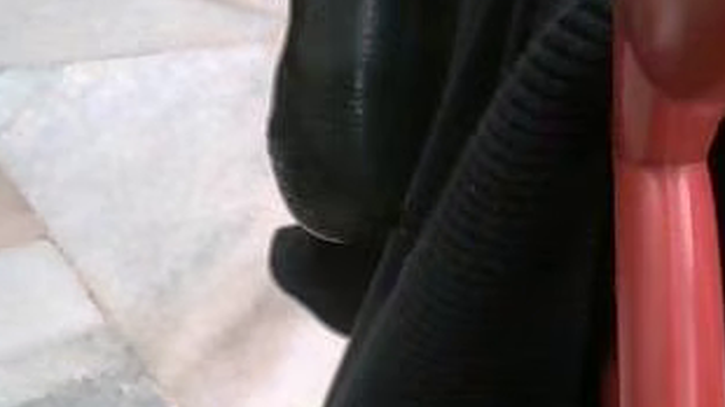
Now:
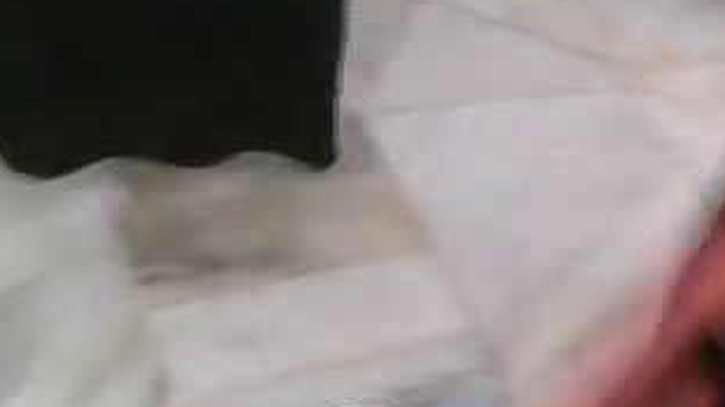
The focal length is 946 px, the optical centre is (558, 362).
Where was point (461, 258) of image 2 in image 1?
[84, 244]
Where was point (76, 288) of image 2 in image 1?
out of view
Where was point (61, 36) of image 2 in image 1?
out of view
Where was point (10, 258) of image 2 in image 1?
out of view
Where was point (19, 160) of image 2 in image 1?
out of view
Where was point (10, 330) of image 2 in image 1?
out of view
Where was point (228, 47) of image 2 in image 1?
out of view
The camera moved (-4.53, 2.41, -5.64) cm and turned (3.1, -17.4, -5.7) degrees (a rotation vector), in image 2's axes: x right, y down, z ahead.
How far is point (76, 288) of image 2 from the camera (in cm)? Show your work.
Match in image 1: out of view, so can't triangulate
Estimated depth ≈ 100.9 cm
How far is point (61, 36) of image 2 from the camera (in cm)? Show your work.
Match in image 1: out of view, so can't triangulate
Estimated depth ≈ 88.3 cm
